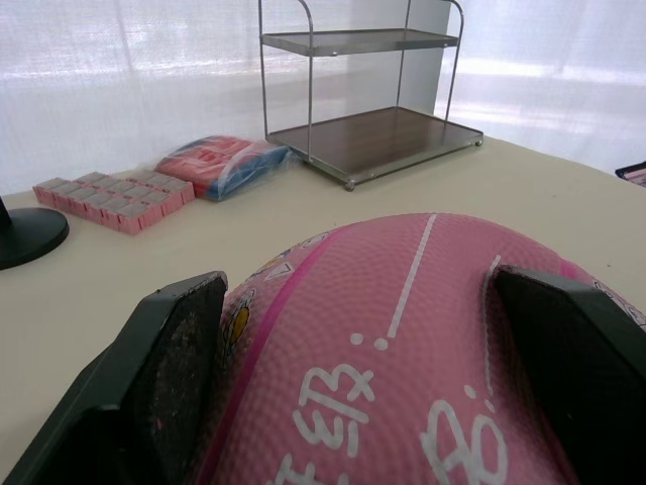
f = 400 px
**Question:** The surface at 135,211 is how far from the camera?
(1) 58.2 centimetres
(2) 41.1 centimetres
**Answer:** (2) 41.1 centimetres

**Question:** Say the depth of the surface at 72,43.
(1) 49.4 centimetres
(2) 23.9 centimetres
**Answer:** (1) 49.4 centimetres

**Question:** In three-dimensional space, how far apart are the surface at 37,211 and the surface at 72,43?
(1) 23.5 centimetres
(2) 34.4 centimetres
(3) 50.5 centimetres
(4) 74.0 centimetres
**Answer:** (1) 23.5 centimetres

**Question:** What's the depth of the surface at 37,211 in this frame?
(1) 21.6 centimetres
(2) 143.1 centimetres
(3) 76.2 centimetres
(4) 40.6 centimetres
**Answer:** (4) 40.6 centimetres

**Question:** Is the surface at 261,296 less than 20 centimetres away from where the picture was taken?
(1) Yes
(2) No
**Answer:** (1) Yes

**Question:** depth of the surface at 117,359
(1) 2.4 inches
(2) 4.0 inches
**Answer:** (1) 2.4 inches

